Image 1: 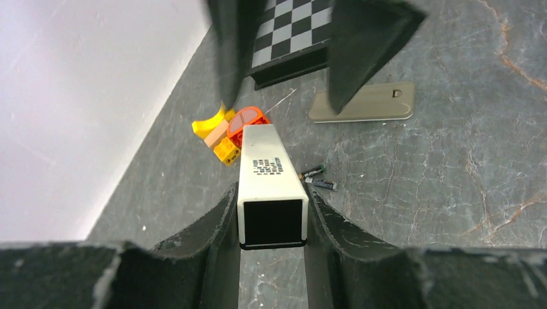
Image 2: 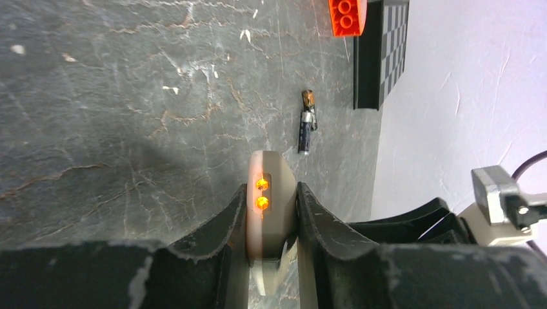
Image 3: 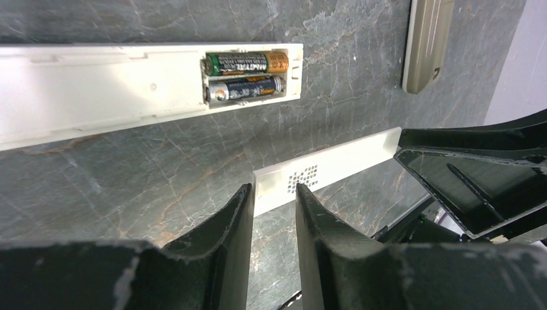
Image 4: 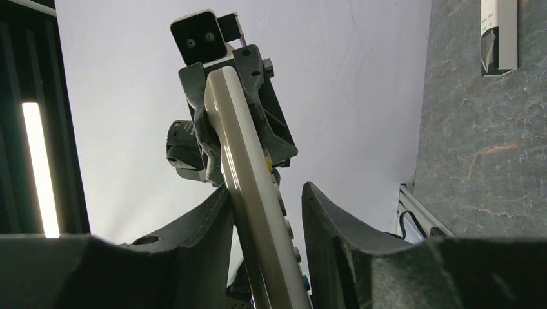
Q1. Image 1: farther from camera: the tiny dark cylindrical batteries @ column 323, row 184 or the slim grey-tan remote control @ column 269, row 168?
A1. tiny dark cylindrical batteries

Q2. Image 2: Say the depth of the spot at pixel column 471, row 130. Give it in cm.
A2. 64.1

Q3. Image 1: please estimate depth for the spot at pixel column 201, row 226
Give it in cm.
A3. 9.0

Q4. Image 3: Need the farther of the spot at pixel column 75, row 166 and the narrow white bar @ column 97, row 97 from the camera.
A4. spot at pixel column 75, row 166

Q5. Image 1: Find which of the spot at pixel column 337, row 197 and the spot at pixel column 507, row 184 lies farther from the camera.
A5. spot at pixel column 337, row 197

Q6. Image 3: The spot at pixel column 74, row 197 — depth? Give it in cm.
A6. 12.0

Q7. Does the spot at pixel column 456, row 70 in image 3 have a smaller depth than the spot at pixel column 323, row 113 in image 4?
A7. Yes.

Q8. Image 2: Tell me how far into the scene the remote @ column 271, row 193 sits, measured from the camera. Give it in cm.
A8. 11.4

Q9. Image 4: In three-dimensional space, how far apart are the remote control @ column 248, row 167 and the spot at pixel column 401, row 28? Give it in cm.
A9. 68.3

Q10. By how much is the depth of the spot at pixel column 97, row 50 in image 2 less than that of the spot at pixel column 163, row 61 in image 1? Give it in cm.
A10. 52.7

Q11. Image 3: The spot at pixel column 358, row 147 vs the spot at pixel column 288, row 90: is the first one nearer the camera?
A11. No.

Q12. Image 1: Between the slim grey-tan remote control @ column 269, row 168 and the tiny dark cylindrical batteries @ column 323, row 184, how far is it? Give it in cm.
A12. 20.8

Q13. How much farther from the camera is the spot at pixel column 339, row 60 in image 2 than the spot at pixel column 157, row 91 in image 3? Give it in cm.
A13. 25.0

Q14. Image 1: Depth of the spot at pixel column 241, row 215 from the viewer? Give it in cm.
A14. 11.0

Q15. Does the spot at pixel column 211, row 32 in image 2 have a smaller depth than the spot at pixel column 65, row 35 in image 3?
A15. No.

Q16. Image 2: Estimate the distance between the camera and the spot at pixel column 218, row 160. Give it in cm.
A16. 17.3

